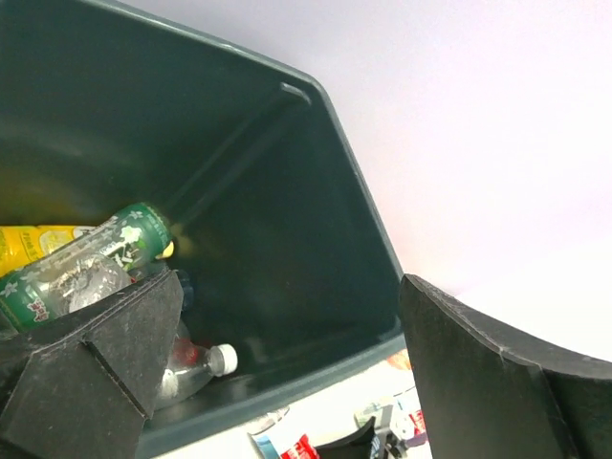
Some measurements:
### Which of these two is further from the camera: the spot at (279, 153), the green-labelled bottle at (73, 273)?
the spot at (279, 153)

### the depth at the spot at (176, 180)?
47.6 cm

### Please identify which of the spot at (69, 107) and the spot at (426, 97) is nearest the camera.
the spot at (69, 107)

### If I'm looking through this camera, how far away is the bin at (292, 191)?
43.1 cm

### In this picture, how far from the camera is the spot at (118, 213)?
45.0 cm

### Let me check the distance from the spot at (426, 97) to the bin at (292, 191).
19.4 cm

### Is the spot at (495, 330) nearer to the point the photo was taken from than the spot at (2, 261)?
yes

